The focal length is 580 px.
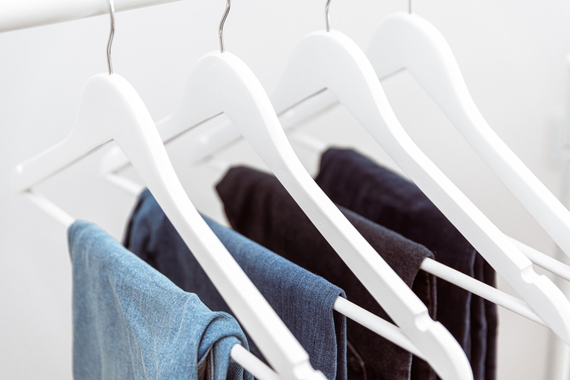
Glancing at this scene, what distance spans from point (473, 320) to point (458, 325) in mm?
19

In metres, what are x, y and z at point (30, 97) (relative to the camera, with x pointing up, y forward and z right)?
(0.12, 0.77, -0.34)

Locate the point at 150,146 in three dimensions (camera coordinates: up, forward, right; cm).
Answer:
(3, 43, -10)

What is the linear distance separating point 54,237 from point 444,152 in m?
0.68

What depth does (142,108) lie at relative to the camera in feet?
1.44

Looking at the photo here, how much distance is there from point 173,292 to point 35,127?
452 millimetres

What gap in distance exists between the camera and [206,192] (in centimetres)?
95

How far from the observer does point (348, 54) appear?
49 cm

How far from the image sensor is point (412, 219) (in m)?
0.65

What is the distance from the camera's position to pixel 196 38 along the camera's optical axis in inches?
33.2

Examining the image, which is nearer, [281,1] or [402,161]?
[402,161]

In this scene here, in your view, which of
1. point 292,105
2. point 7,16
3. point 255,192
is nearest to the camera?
point 7,16

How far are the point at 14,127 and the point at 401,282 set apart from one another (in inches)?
23.6

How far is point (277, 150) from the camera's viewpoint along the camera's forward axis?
0.44 meters

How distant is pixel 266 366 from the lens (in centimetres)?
38

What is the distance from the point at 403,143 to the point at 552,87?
68 centimetres

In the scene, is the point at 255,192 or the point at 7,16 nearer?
the point at 7,16

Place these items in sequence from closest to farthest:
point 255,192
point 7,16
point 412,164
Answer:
1. point 7,16
2. point 412,164
3. point 255,192

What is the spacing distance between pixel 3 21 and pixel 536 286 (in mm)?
420

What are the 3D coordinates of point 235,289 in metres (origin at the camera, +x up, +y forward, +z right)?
(-0.06, 0.37, -0.03)

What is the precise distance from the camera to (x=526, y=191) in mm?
471

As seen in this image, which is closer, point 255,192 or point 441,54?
point 441,54

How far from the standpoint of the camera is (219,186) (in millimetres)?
783
